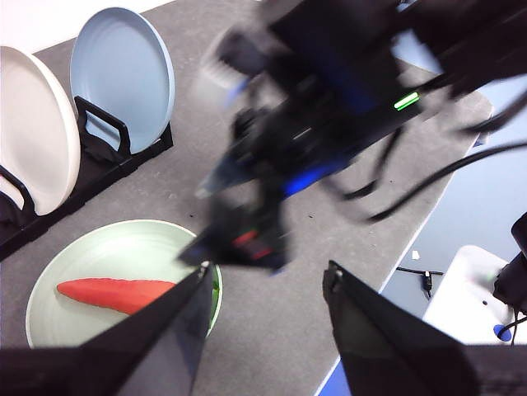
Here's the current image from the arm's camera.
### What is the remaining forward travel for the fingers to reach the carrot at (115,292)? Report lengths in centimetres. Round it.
22 cm

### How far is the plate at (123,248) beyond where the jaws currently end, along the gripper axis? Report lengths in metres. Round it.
0.29 m

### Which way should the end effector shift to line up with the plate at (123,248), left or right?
Left

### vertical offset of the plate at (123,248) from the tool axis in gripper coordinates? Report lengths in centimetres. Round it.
14 cm down

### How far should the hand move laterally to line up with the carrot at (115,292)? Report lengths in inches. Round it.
6 in to the left

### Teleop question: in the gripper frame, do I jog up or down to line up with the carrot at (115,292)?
Down

